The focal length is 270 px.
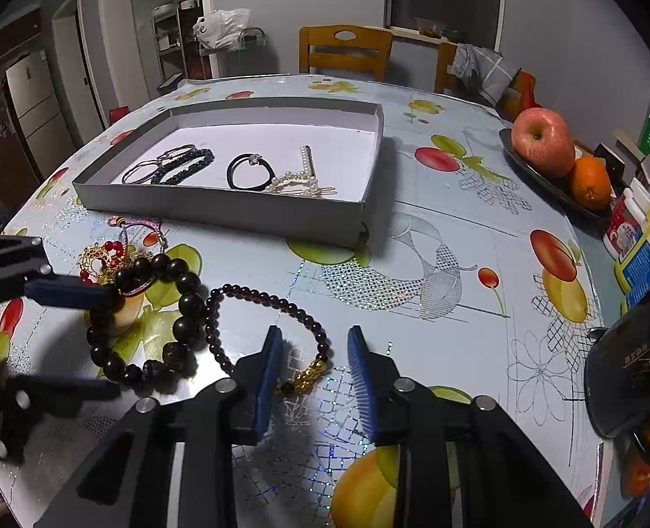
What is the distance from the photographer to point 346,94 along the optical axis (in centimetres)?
40.7

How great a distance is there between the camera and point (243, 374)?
0.084m

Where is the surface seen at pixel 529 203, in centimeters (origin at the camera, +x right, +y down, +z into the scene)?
(21.8, -6.6, 22.1)

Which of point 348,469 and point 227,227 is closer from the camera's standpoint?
point 348,469

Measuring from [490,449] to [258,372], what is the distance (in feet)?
0.255

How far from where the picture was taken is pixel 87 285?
10.1cm

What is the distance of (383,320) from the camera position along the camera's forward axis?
0.138 metres

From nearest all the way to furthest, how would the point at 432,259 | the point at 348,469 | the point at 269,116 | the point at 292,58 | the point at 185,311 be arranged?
the point at 348,469 → the point at 185,311 → the point at 432,259 → the point at 269,116 → the point at 292,58

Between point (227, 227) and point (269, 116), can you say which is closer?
point (227, 227)

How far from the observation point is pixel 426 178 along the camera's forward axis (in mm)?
230

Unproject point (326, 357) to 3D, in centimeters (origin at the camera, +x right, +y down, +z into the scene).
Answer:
(0.1, 4.4, 12.2)

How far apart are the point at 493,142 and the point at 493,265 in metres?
0.273

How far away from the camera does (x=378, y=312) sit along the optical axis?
5.54 inches

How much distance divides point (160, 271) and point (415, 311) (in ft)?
0.506

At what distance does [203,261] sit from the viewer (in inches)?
6.33

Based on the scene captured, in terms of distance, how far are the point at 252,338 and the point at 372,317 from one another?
63 mm

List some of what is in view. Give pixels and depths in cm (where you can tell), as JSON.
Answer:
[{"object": "desk", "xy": [447, 255], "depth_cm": 16.9}, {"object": "small bead bracelet", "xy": [268, 302]}]

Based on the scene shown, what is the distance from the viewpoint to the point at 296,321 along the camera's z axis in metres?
0.136
